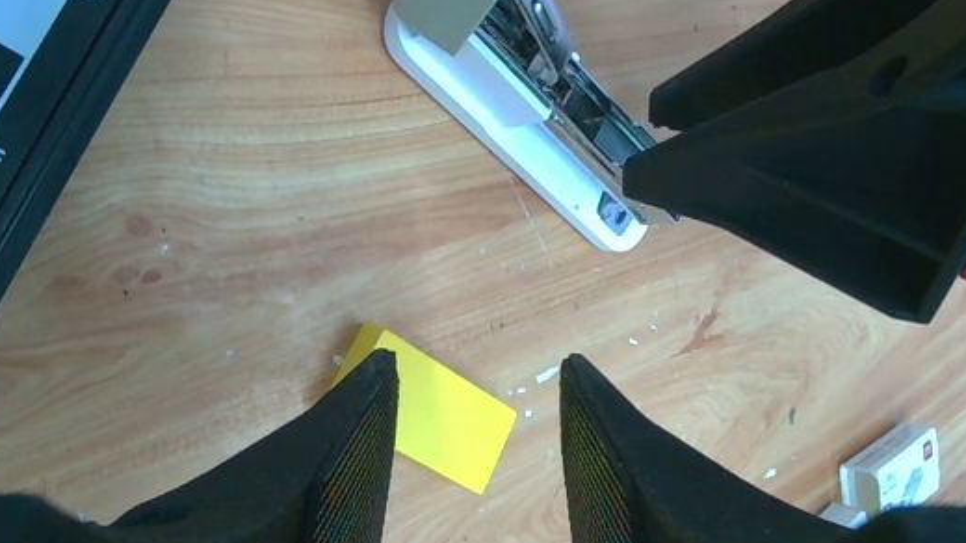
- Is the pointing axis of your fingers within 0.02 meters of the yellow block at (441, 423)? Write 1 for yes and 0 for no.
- 0
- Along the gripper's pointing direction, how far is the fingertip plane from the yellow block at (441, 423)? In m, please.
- 0.02 meters
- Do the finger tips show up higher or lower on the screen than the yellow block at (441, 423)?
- higher
